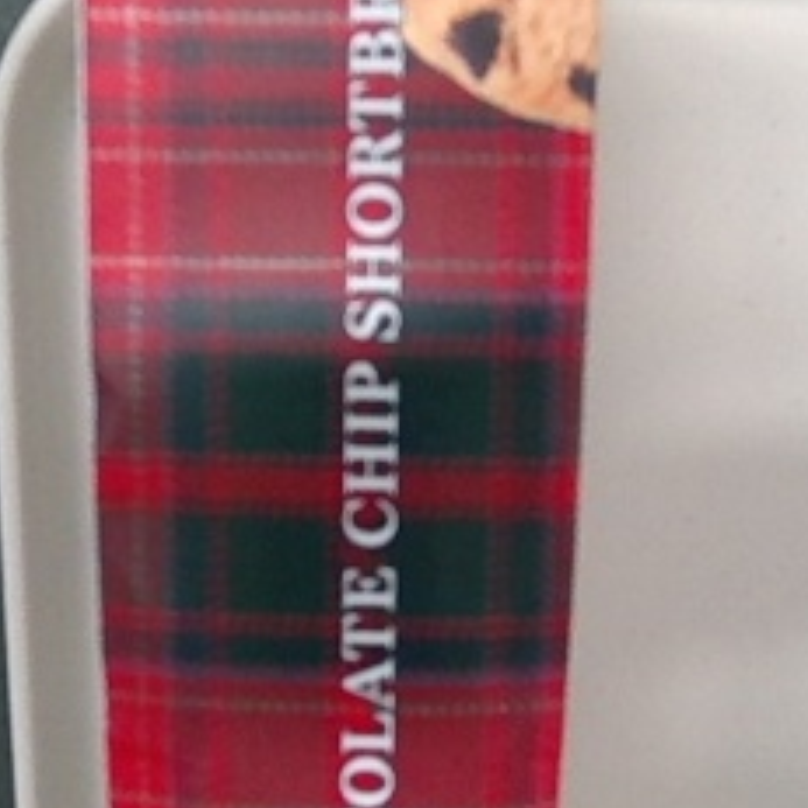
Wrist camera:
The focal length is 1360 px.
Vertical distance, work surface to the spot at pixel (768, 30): 0.0 cm
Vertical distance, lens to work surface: 20.5 cm
